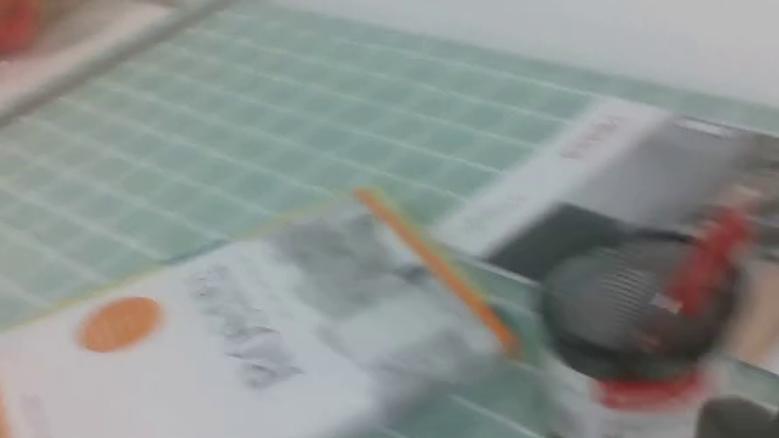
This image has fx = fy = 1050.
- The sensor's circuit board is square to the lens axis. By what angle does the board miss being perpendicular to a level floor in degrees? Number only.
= 33
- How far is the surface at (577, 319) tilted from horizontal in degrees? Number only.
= 4
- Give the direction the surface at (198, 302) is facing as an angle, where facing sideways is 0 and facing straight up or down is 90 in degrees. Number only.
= 89
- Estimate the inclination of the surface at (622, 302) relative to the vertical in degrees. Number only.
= 90
